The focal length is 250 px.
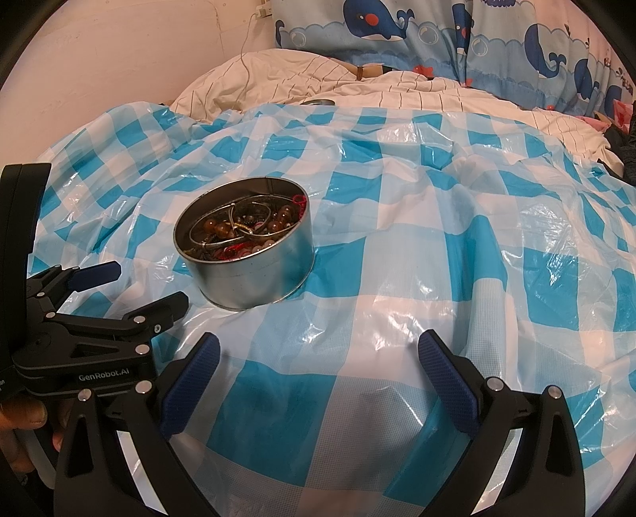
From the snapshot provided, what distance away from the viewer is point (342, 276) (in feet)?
0.51

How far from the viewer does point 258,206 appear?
0.19 m

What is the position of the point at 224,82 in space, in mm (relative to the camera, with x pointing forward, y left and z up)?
(565, 296, 580)

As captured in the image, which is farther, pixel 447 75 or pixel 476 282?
pixel 447 75

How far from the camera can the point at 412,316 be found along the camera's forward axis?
0.422 ft

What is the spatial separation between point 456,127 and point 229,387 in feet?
1.50

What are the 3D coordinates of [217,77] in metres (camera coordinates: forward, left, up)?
(0.567, 0.330, 0.616)

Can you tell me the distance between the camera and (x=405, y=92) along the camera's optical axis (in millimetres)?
571

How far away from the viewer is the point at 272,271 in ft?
0.47

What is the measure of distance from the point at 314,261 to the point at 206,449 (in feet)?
0.46

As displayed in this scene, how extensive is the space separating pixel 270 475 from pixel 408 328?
103 mm

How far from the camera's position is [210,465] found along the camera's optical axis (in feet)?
0.27

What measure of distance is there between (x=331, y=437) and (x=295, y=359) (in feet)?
0.16

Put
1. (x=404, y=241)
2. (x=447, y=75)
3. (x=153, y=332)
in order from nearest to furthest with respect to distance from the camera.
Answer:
(x=153, y=332), (x=404, y=241), (x=447, y=75)

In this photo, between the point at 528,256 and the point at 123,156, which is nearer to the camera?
the point at 528,256

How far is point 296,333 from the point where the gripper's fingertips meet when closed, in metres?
0.02

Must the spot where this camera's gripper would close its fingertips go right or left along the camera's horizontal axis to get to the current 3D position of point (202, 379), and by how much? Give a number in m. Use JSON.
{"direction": "left", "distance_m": 0.051}

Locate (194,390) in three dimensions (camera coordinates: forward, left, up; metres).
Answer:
(0.080, 0.050, -0.049)

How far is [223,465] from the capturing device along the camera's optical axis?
82mm

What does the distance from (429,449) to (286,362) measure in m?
0.09

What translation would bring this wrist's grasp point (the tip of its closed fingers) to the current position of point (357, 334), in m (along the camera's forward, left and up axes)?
(0.002, -0.020, 0.000)

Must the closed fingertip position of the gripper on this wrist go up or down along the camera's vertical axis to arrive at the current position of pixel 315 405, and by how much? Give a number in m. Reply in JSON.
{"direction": "down", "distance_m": 0.026}

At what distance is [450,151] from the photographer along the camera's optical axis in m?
0.27

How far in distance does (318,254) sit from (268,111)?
1.252 ft

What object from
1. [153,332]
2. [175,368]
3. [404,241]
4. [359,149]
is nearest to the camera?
[175,368]

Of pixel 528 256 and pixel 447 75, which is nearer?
pixel 528 256

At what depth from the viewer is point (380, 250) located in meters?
0.16
